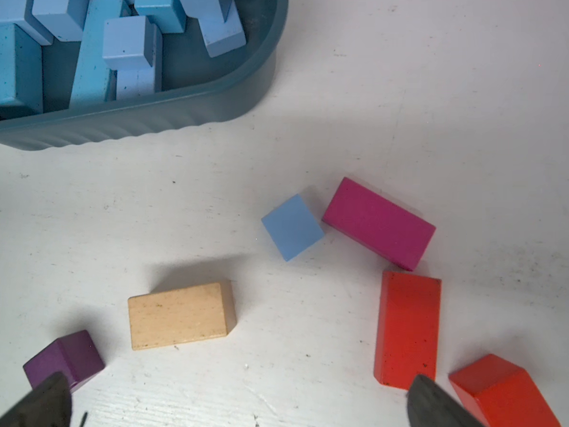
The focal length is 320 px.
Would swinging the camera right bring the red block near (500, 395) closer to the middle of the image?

yes

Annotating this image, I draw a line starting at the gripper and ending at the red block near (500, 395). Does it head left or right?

right

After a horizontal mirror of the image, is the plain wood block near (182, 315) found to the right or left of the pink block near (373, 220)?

right

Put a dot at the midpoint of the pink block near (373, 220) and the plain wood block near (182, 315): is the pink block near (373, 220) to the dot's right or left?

right

